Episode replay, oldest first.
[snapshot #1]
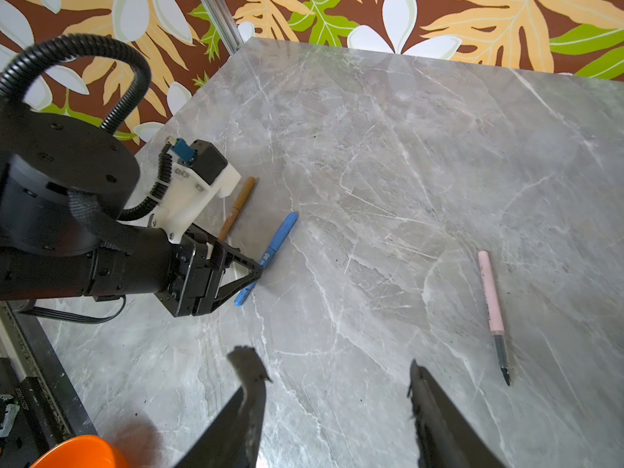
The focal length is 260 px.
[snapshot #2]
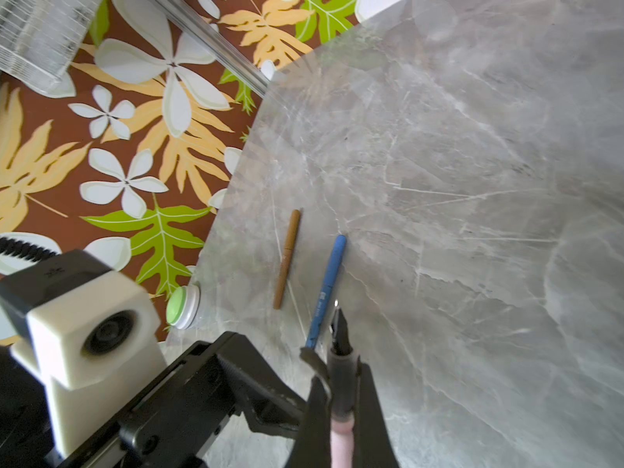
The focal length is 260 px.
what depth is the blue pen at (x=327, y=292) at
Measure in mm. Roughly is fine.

306mm

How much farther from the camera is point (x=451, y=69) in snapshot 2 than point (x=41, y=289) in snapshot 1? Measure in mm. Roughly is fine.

95mm

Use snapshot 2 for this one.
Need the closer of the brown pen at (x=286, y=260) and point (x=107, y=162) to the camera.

the brown pen at (x=286, y=260)

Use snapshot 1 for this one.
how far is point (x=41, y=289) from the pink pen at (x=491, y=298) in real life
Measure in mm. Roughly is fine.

367mm

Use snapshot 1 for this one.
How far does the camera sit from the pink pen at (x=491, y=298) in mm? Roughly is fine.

252mm

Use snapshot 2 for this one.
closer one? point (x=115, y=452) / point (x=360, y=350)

point (x=115, y=452)

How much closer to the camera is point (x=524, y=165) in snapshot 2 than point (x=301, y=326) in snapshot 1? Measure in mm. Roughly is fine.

114mm

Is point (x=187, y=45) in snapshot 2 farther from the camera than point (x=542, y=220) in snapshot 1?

yep

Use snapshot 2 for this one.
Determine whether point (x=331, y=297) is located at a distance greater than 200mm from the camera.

yep

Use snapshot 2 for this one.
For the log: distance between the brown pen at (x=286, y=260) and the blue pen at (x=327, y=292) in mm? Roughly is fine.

99mm

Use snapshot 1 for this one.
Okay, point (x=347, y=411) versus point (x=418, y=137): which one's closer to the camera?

point (x=347, y=411)

